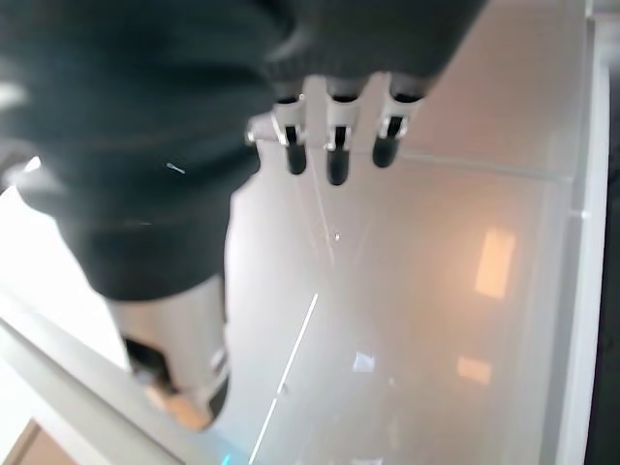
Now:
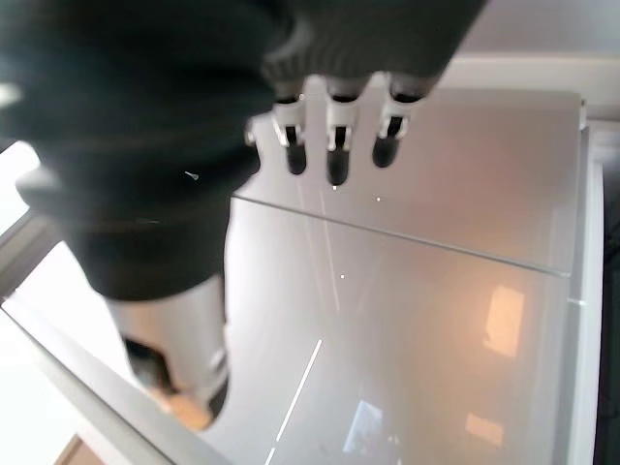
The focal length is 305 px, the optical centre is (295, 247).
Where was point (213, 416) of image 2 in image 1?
on the gripper
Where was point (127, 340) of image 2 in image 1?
on the gripper
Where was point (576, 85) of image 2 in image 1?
out of view
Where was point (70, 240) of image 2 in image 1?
on the gripper
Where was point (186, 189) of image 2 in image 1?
on the gripper
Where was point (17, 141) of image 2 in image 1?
on the gripper
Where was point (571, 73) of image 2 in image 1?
out of view
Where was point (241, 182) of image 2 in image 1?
on the gripper
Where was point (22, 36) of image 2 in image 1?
on the gripper
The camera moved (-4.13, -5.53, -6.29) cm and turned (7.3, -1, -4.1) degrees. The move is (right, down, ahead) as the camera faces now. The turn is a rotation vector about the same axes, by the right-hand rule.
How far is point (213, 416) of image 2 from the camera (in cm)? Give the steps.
Same point in image 1: it moves with the camera, so can't triangulate
Depth by eye ≈ 9.9 cm
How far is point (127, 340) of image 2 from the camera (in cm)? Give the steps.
Same point in image 1: it moves with the camera, so can't triangulate
Depth by eye ≈ 7.9 cm
